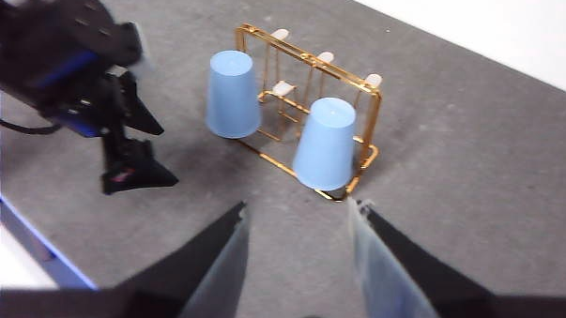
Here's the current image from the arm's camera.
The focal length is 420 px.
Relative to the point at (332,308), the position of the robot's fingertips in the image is higher.
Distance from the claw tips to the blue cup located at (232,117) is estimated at 17.5 inches.
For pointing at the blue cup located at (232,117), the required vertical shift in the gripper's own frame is down.
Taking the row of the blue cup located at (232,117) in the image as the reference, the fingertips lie below it.
